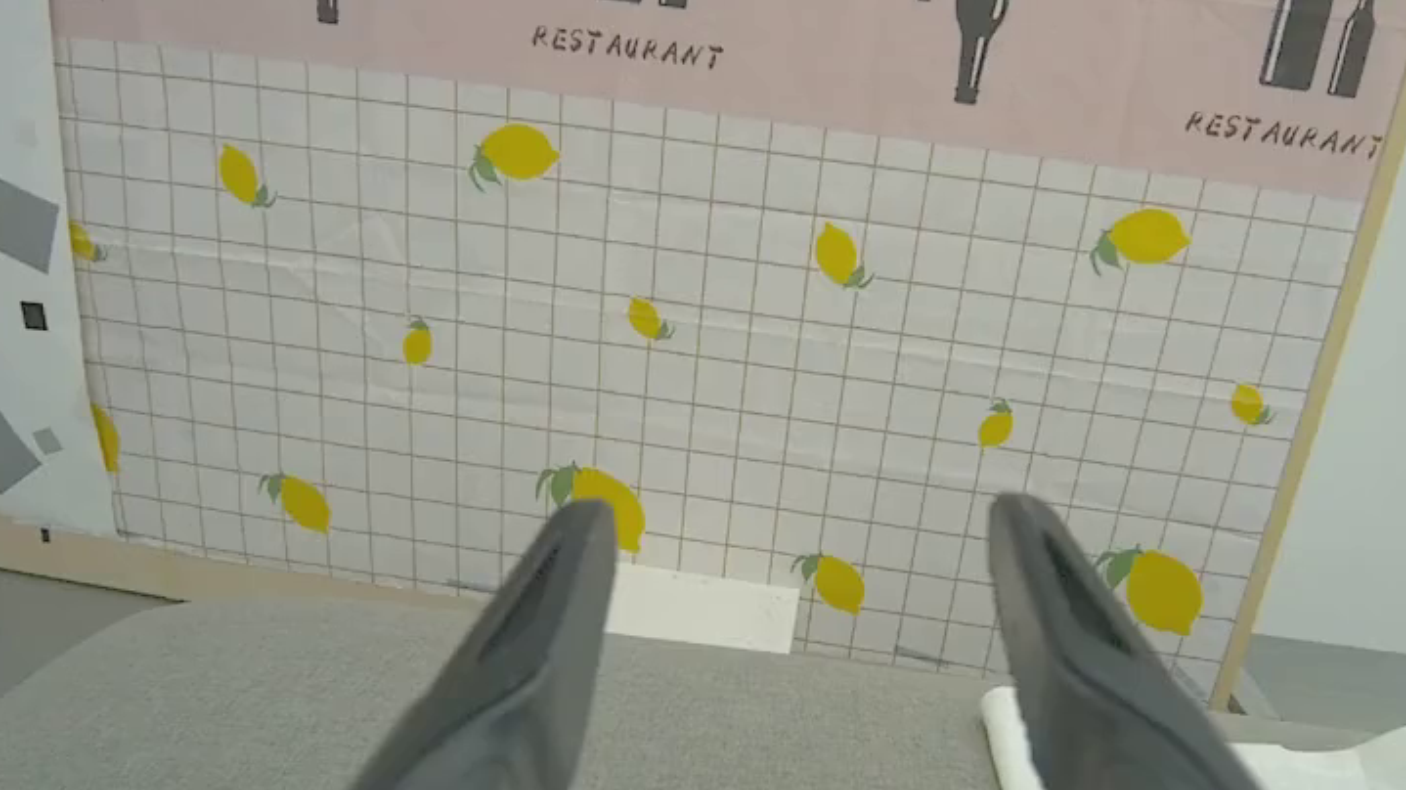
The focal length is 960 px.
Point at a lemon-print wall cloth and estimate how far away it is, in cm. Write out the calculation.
Location: (810, 419)
Edge pixels: (83, 291), (1287, 453)
Apparent size = sqrt((1287 - 83)**2 + (453 - 291)**2) = 1215 px
Physical size ~ 127.4 cm
Distance = focal length * physical size / apparent size = 960 * 127.4 / 1215 = 100.7 cm
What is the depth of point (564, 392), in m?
1.015
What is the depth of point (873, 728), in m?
0.472
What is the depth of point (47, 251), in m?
1.013
